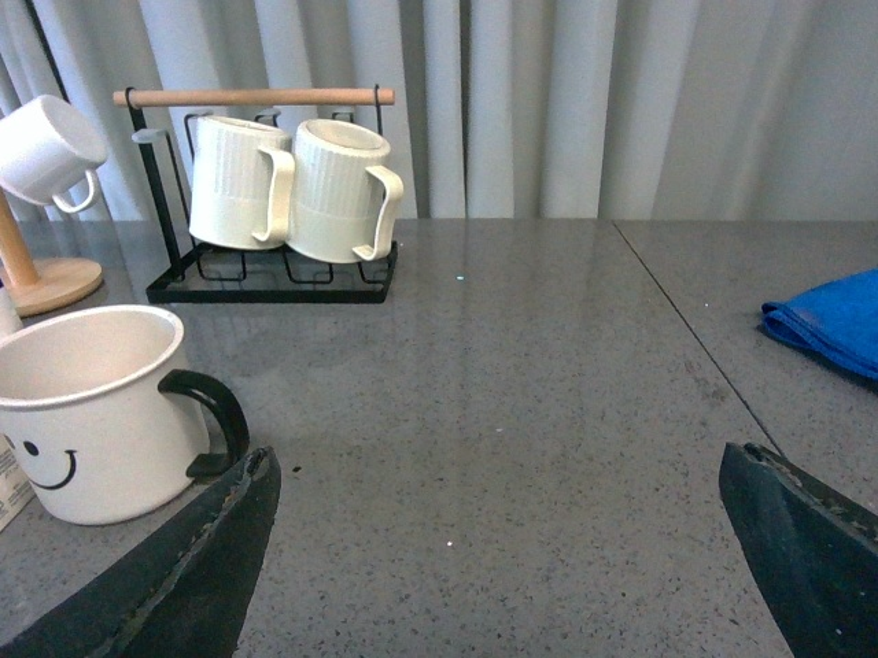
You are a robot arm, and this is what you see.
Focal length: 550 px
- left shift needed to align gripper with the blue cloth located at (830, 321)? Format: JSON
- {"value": false}
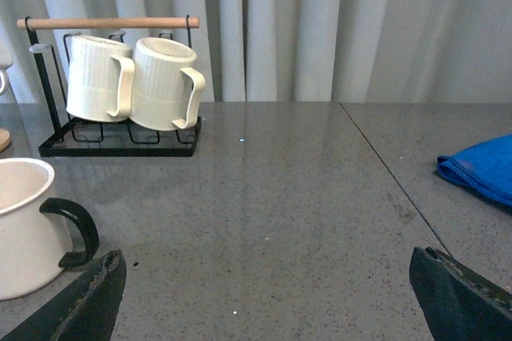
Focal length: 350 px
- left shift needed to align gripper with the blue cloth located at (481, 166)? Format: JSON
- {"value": false}
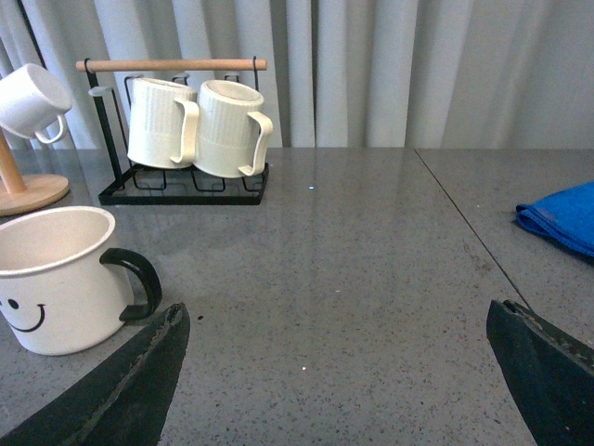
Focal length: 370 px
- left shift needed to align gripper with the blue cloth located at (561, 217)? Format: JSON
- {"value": false}
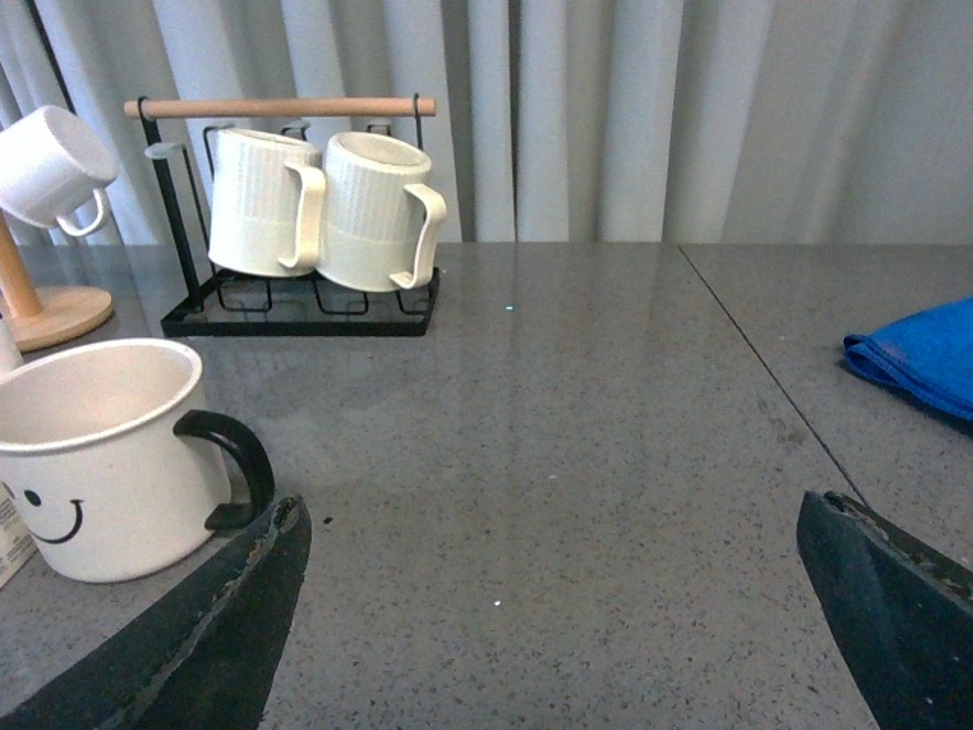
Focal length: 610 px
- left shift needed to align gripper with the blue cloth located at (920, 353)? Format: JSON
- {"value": false}
